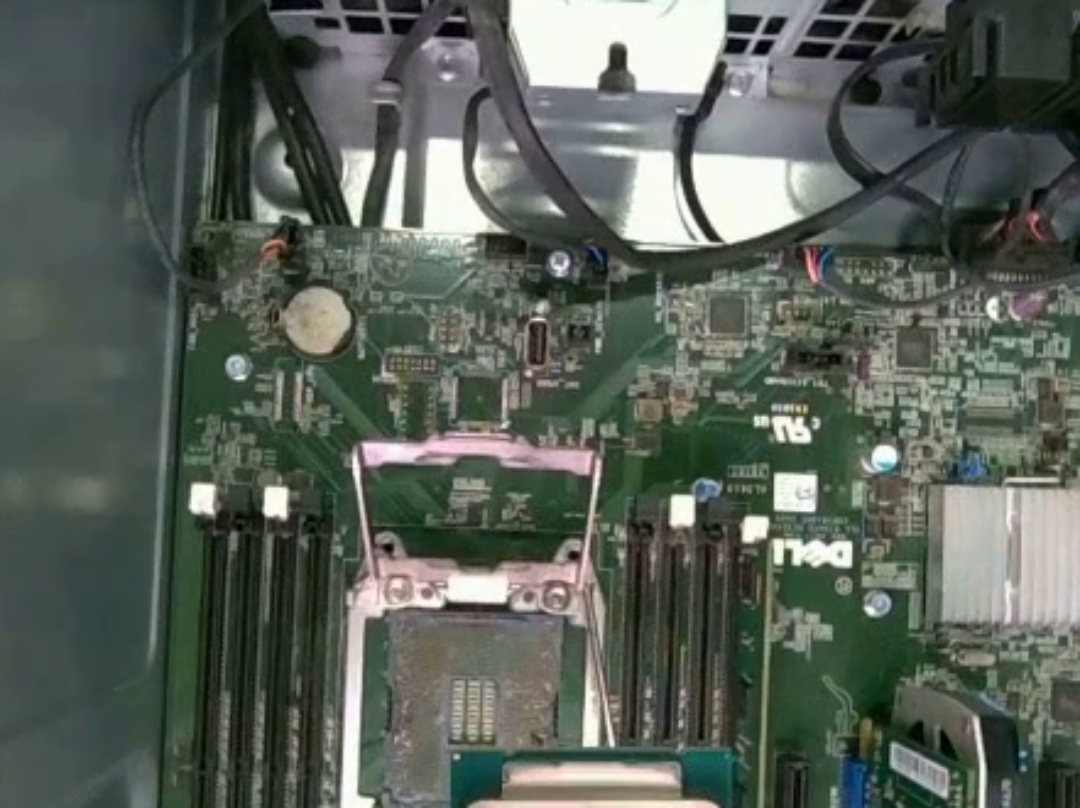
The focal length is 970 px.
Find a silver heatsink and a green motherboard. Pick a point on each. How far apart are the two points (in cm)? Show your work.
Silver heatsink: at (1010, 547), depth ≈ 28.6 cm
Green motherboard: at (775, 432), depth ≈ 29.6 cm
Difference in the image plane ≈ 7.6 cm
Depth difference = 29.6 - 28.6 = 1.0 cm
Straight-line distance = √(difference in the image plane² + depth difference²) = √(7.6² + 1.0²) = 7.7 cm
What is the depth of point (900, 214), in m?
0.312
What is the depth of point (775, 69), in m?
0.314
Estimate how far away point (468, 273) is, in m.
0.295
